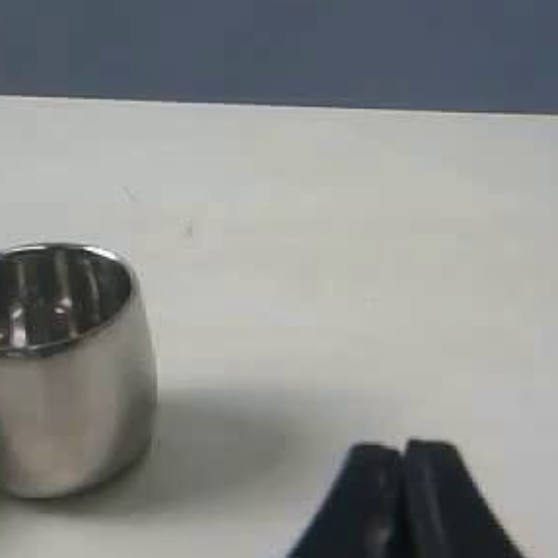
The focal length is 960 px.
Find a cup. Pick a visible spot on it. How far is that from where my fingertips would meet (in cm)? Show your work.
Where the fingertips would meet: pixel (402, 508), depth ≈ 12.0 cm
Cup: pixel (45, 376), depth ≈ 31.8 cm
Ahead = object depth − fingertip depth = 31.8 − 12.0 = 19.8 cm
Right of the fingertips ≈ -11.9 cm
Down from the fingertips ≈ 0.9 cm
Straight-line distance = √(ahead² + right² + down²) = √(19.8² + (-11.9)² + 0.9²) = 23.1 cm
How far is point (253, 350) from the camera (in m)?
0.44
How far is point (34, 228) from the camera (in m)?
0.51
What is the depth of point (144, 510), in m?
0.35
